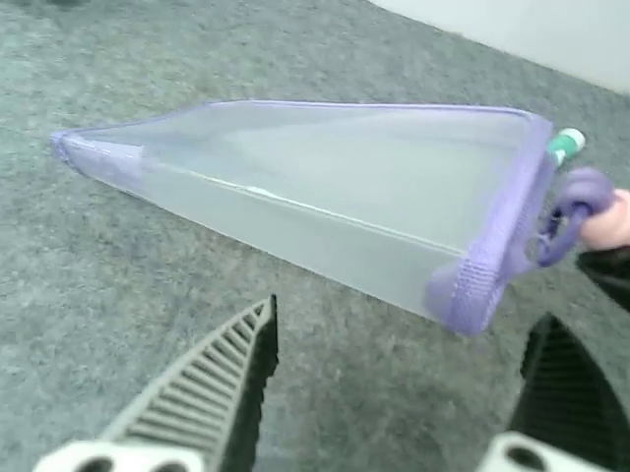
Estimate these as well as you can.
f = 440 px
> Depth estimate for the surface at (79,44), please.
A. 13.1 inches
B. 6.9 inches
A.
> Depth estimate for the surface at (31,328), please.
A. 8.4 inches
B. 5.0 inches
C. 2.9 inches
A.
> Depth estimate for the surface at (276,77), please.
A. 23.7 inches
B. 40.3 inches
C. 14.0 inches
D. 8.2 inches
C.
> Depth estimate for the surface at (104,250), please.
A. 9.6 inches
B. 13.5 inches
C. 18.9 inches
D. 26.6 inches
A.
